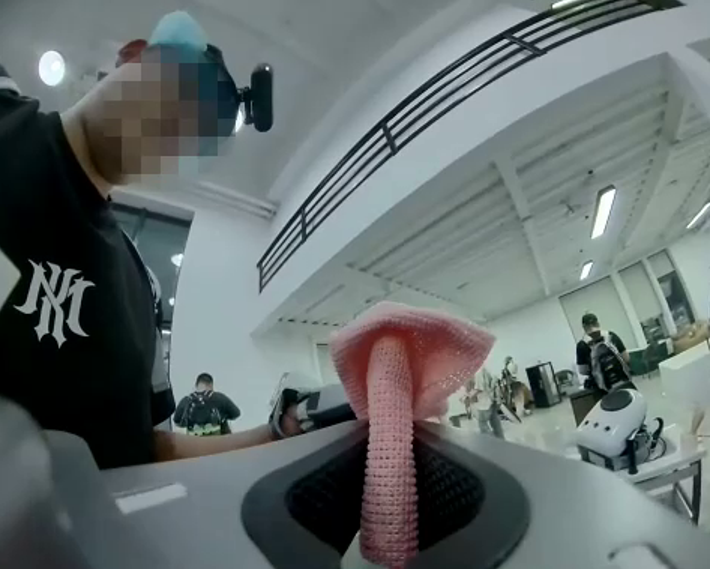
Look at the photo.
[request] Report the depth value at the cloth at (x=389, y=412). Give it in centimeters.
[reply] about 8.4cm
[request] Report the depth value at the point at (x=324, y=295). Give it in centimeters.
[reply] about 340.5cm
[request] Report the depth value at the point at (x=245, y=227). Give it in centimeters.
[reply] about 431.8cm
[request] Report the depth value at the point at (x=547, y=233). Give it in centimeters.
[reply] about 253.8cm
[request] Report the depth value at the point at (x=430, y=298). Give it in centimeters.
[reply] about 401.3cm
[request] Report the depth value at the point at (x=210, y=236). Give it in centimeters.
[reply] about 381.4cm
